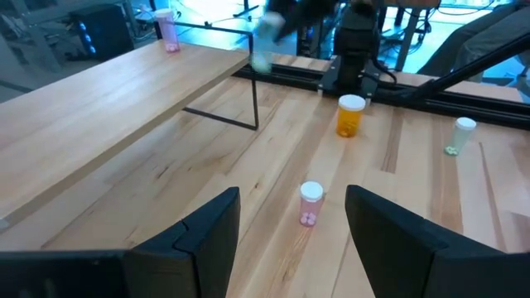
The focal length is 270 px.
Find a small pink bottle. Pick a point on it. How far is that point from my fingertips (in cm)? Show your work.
Where the fingertips would meet: pixel (292, 198), depth ≈ 11.0 cm
Small pink bottle: pixel (311, 189), depth ≈ 32.2 cm
Ahead = object depth − fingertip depth = 32.2 − 11.0 = 21.2 cm
Right of the fingertips ≈ 4.3 cm
Down from the fingertips ≈ 2.7 cm
Total distance = √(ahead² + right² + down²) = √(21.2² + 4.3² + 2.7²) = 21.8 cm
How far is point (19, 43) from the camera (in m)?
2.862
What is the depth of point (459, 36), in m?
1.882
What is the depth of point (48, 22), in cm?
267.4
